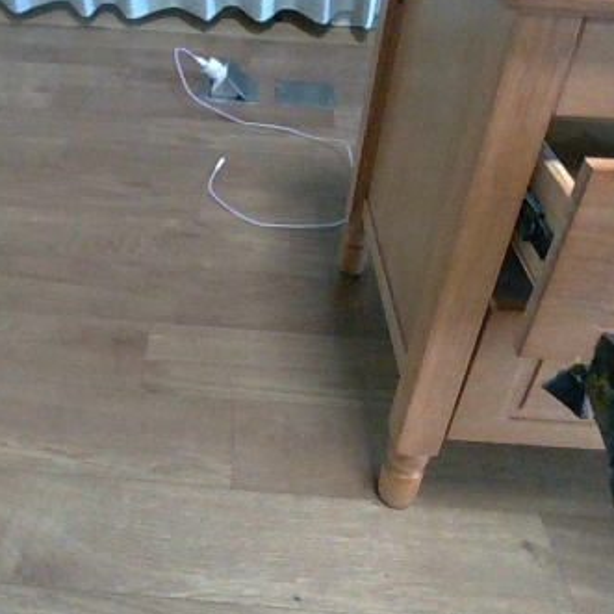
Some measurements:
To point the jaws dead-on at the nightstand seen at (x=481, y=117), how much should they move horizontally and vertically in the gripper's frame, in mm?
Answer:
You'd move 168 mm to the right and 105 mm down.
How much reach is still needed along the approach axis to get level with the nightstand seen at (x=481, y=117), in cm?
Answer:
Roughly 35.6 cm.
